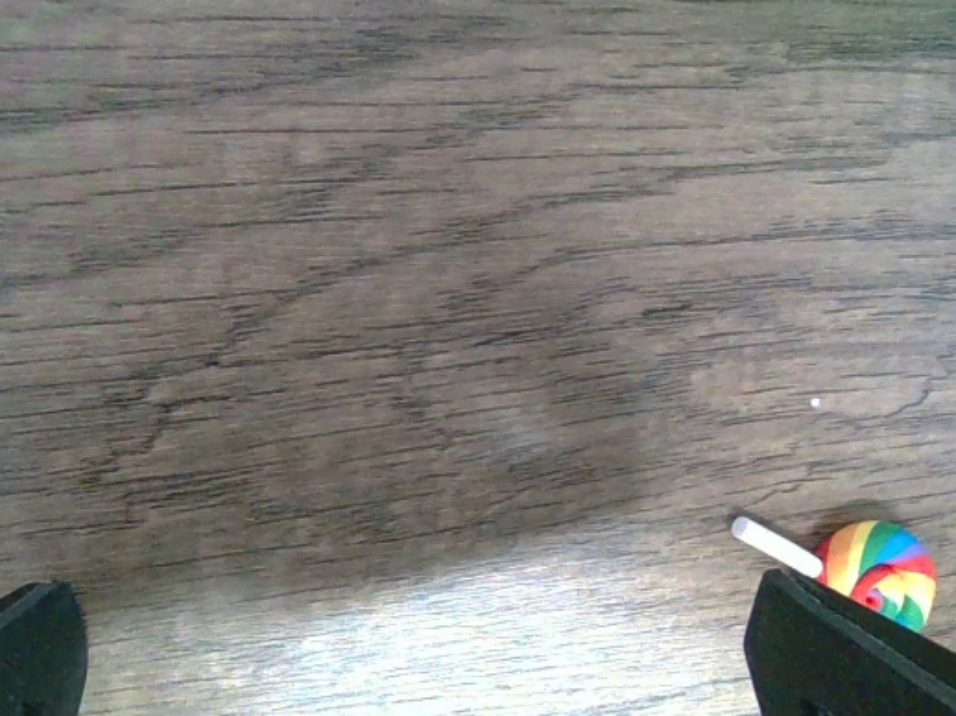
Input: my fingertips and the rainbow lollipop @ column 873, row 563, less than 17 cm apart?
Output: Yep.
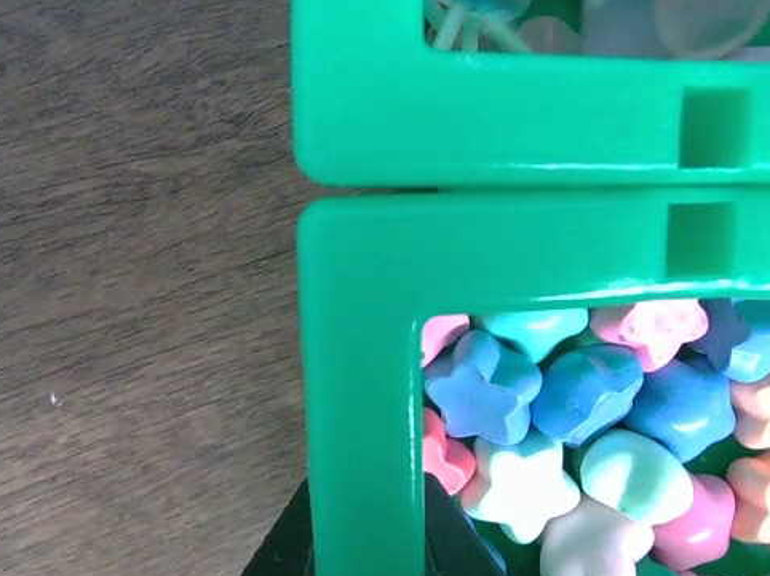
Input: my fingertips and the green tray @ column 390, row 262, less than 3 cm apart?
Output: Nope.
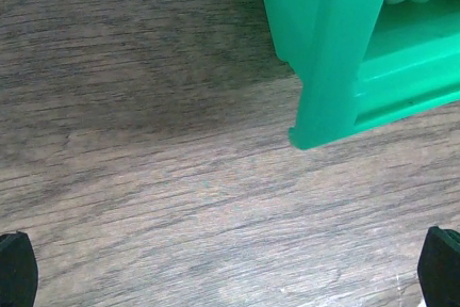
Input: my fingertips and the green plastic tray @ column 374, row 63, less than 4 cm apart?
Output: Nope.
